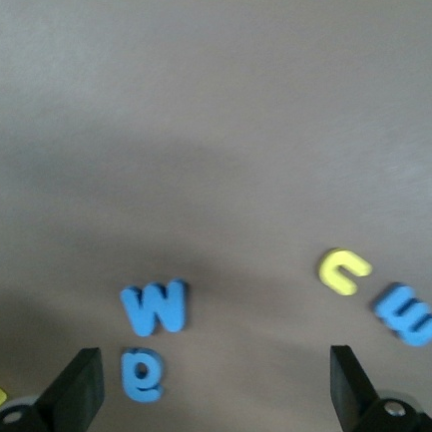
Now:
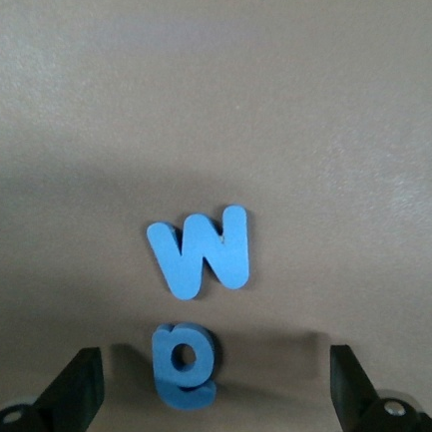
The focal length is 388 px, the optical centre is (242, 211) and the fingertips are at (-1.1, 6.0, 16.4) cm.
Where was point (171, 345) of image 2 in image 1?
[133, 363]
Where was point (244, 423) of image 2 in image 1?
[179, 412]
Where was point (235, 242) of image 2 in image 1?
[175, 304]
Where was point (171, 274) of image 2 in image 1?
[134, 321]
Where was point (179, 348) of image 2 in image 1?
[138, 365]
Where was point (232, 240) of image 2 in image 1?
[173, 303]
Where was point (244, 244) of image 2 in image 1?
[180, 305]
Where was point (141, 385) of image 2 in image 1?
[115, 384]
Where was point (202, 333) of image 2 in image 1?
[153, 357]
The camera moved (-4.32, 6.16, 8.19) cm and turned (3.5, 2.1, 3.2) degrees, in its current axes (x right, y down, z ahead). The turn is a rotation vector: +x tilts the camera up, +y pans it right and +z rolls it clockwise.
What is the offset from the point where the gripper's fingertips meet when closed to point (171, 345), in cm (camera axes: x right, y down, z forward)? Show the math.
Same point in image 1: (133, 363)
Lens distortion: small
Without the rotation = (133, 363) rotated by (-3.5, -2.1, -3.2) degrees = (124, 399)
Parallax in y = 399 − 345 = 54 px
Pixels from centre = 399 − 211 = 188 px
Depth = (focal length × move down − pixels from centre × move ahead) / parallax = (388 × 6.16 − 188 × 8.19) / 54 = (2390.08 − 1539.72) / 54 = 850.36 / 54 = 15.7 cm
Right of the camera = (x − centre x) × depth / focal length = (171 − 242) × 15.7 / 388 = -2.9 cm
Down from the camera = (y − centre y) × depth / focal length = (345 − 211) × 15.7 / 388 = 5.4 cm
From the fingertips = (right, down, depth) − fingertips = (-2.9, 5.4, 15.7) − (-1.1, 6.0, 16.4) = (-1.8, -0.6, -0.7) cm
Between the fingers? yes
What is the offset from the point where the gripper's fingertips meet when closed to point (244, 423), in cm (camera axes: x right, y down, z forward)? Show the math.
Same point in image 1: (179, 412)
Lens distortion: small
Without the rotation = (179, 412) rotated by (-3.5, -2.1, -3.2) degrees = (174, 448)
Parallax in x = 174 − 244 = -70 px
Pixels from centre = 174 − 242 = -68 px
Depth = (focal length × move right − pixels from centre × move ahead) / parallax = (388 × (-4.32) − (-68) × 8.19) / (-70) = (-1676.16 − (-556.92)) / (-70) = -1119.24 / (-70) = 16.0 cm
Right of the camera ≈ 0.1 cm
Down from the camera ≈ 8.9 cm
From the fingertips = (right, down, depth) − fingertips = (0.1, 8.9, 16.0) − (-1.1, 6.0, 16.4) = (1.2, 2.9, -0.4) cm
Between the fingers? no
